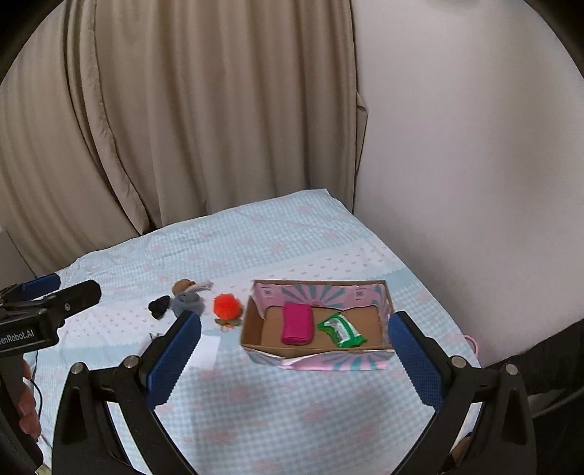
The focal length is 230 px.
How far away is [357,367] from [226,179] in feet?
2.83

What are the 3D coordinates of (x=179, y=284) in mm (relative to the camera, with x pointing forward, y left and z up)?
(582, 325, -100)

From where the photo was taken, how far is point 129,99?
0.55 metres

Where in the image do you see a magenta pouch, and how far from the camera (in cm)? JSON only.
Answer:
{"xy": [298, 323], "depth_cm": 47.2}

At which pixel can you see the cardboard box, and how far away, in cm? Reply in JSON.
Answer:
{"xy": [256, 318], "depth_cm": 49.1}

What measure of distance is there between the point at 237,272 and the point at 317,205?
1.395 feet

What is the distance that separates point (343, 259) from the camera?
685mm

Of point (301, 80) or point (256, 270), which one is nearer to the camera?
point (256, 270)

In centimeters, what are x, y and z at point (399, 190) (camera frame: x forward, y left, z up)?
(75.5, -40.7, 22.1)

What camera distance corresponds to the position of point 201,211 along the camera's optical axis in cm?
99.2

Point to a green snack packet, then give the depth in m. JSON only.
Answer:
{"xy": [341, 329], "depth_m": 0.446}

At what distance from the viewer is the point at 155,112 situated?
596mm

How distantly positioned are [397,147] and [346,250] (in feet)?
1.40

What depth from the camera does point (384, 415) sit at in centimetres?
32.7

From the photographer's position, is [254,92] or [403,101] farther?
[254,92]

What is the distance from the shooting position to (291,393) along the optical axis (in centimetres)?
39.2

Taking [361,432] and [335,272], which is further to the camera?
[335,272]

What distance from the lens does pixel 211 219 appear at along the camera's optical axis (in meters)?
0.82

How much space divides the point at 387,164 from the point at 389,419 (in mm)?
825

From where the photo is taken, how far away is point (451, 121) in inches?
16.74
